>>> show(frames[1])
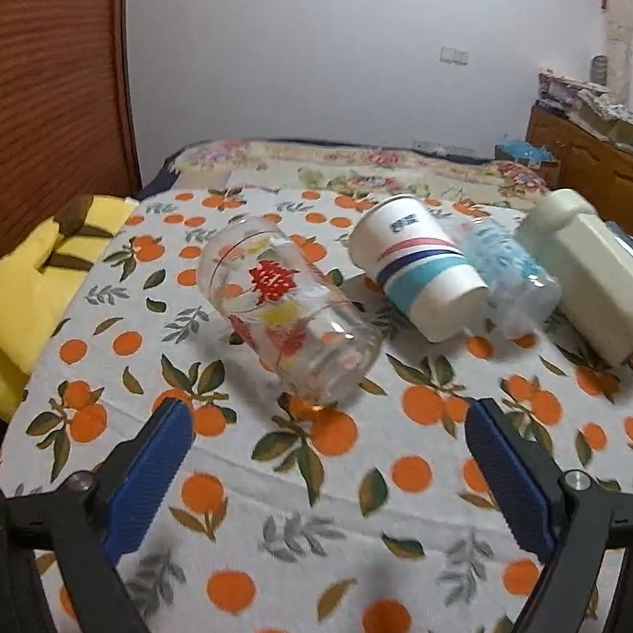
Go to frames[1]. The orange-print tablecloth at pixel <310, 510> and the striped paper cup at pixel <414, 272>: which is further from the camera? The striped paper cup.
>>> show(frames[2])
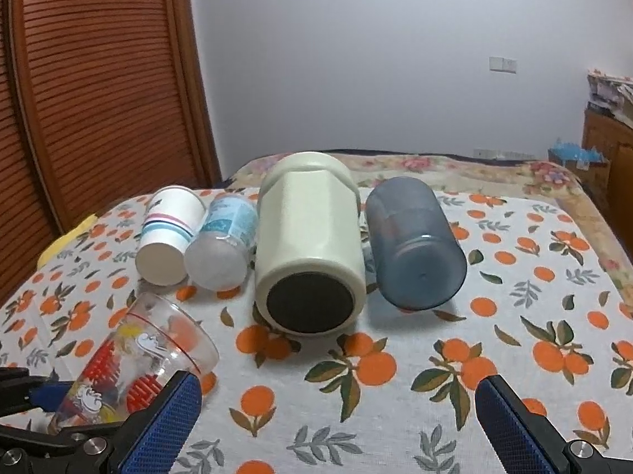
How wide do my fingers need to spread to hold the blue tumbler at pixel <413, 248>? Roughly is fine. Roughly 6 cm.
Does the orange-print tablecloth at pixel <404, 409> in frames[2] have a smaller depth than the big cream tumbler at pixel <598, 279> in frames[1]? Yep.
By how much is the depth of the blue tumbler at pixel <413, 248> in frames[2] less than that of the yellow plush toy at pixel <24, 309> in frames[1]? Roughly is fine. 11 cm.
